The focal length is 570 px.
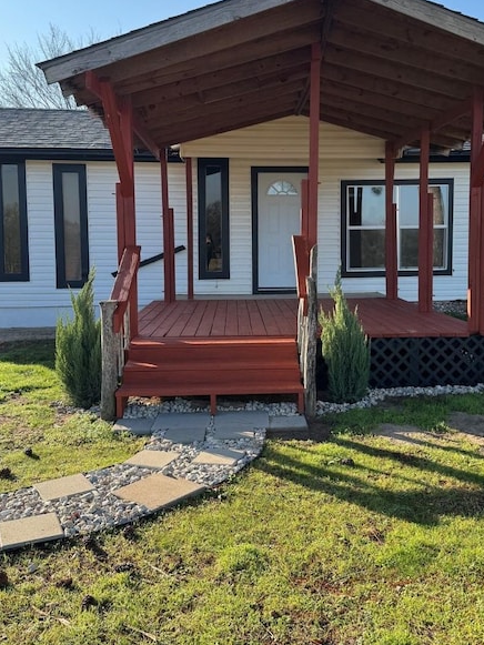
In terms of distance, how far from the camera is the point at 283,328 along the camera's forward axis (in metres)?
5.66

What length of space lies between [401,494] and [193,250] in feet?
22.2

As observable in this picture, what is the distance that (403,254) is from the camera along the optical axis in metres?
9.77

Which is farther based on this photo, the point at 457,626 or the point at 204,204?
the point at 204,204

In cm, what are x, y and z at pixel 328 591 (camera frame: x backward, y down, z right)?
(-229, 106, 35)

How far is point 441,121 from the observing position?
642cm

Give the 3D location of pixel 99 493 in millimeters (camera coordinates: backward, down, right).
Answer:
(-3258, 945, -787)

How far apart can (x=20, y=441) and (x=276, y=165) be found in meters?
6.46

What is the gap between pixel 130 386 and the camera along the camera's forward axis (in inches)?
190

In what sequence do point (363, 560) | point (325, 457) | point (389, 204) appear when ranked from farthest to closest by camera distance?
point (389, 204) > point (325, 457) > point (363, 560)

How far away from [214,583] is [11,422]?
9.49ft

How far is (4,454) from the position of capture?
397cm

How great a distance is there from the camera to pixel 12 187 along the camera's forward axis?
940cm

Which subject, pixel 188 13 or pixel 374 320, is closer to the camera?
pixel 188 13

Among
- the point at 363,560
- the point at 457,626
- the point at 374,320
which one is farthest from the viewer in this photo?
the point at 374,320

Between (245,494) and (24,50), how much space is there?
26.1 m

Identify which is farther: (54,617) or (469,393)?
(469,393)

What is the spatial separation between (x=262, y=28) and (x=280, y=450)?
11.1ft

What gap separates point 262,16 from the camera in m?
4.55

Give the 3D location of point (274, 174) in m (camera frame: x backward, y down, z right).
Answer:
(-9.34, -2.47, 0.55)

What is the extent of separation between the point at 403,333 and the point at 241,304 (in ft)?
9.29

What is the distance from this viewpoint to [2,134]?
31.6 feet

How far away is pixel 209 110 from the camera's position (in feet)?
22.2
